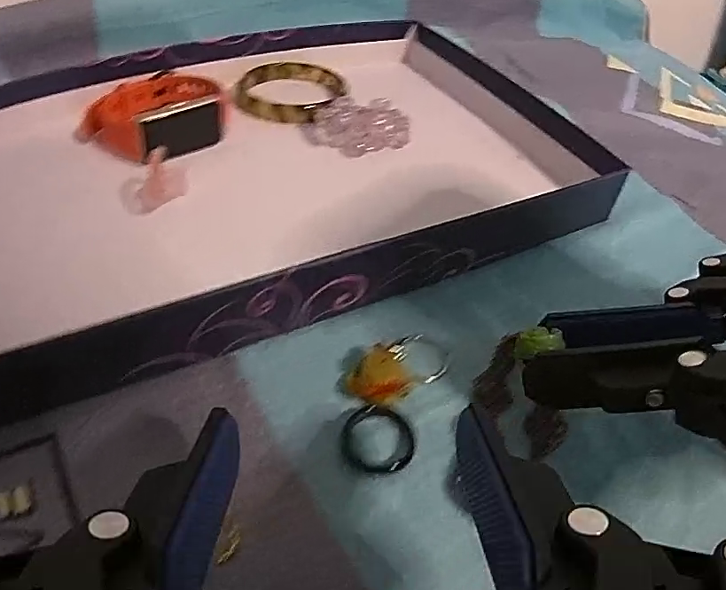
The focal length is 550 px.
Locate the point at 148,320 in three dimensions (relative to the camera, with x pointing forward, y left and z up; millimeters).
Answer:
(142, 59, -7)

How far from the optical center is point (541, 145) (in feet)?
0.902

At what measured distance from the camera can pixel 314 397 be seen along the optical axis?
0.546 feet

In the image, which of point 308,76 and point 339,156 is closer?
point 339,156

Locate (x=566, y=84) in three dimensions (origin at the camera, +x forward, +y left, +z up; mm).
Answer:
(357, -150, 152)

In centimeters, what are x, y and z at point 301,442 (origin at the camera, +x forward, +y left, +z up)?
(15.5, 1.8, -4.3)

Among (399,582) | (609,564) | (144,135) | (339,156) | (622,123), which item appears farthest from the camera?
(622,123)

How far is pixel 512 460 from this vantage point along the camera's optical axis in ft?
0.315

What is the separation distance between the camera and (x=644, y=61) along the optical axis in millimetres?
460

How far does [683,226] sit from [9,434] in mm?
321

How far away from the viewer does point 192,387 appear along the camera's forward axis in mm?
162

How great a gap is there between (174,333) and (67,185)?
0.119 metres

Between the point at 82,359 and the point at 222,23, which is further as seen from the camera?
the point at 222,23

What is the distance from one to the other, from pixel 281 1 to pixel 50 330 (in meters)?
0.314

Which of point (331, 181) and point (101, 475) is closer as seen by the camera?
point (101, 475)

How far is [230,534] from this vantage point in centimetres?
13.2

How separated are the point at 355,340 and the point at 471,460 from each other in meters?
0.082

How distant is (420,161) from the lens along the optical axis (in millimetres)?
263

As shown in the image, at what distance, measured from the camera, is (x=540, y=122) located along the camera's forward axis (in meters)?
0.272

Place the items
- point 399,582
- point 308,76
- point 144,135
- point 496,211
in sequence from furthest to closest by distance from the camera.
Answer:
1. point 308,76
2. point 144,135
3. point 496,211
4. point 399,582

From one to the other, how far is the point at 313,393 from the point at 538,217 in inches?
4.56

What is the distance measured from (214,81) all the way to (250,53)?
0.044 metres

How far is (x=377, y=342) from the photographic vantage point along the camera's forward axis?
0.606ft
